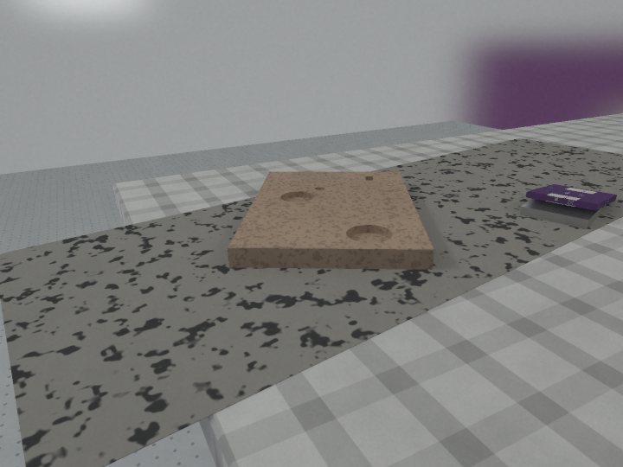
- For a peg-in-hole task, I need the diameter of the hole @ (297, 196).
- 0.031m
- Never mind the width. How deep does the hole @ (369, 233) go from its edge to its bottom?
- 0.007m
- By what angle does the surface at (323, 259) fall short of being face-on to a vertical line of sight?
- 90°
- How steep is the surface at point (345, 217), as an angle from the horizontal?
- 0°
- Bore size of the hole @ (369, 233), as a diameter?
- 0.034m
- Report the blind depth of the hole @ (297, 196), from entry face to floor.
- 0.006m
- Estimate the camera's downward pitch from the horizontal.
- 23°
